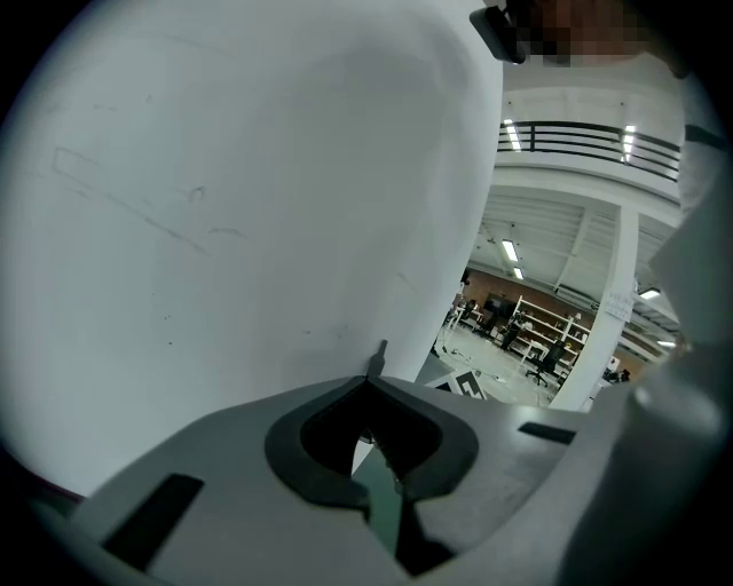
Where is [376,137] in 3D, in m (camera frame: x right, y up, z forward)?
(0.011, 0.147, 0.130)

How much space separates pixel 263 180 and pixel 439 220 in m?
0.22

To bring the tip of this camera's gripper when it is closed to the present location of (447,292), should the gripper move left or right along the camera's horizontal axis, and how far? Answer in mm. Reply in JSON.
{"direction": "right", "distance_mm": 150}

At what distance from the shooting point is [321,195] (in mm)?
129

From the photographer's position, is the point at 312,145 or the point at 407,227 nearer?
the point at 312,145

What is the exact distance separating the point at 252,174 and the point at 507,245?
418.2 cm

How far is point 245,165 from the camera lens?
0.09 metres

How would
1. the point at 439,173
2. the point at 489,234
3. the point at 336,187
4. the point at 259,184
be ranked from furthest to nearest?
the point at 489,234 → the point at 439,173 → the point at 336,187 → the point at 259,184

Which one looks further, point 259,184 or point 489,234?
point 489,234

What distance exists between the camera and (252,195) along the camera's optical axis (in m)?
0.10

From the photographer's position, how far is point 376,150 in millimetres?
136

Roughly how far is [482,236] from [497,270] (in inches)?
128.18

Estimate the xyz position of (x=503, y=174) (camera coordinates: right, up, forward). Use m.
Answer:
(1.752, 1.505, 1.572)

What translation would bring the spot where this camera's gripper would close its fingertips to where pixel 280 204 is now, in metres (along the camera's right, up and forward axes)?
(-0.072, 0.121, 0.005)

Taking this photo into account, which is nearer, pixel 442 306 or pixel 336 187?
pixel 336 187

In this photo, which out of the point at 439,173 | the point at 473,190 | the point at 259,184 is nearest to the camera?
the point at 259,184

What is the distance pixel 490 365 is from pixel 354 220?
184.14 inches

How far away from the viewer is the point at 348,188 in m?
0.14

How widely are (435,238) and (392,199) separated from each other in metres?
0.10

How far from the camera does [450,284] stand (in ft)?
1.01

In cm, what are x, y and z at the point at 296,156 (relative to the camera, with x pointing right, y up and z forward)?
(-5.2, 10.4, 10.5)

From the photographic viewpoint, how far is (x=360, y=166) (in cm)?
13.6

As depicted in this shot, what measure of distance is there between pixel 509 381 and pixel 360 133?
14.504 feet

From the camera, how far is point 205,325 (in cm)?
11.0

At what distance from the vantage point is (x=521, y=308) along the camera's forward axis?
16.688 ft

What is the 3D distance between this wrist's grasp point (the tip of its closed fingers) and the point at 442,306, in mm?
256
